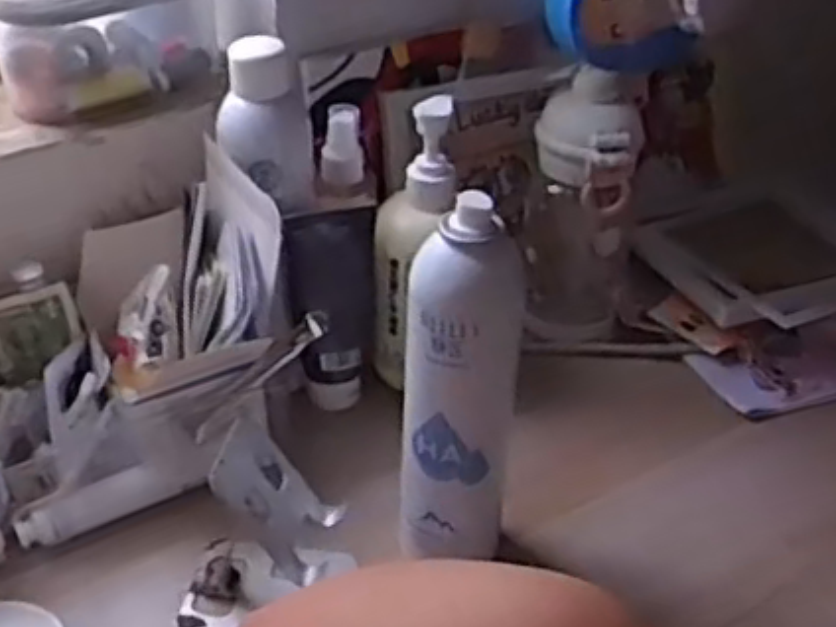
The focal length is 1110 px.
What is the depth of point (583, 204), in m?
0.74
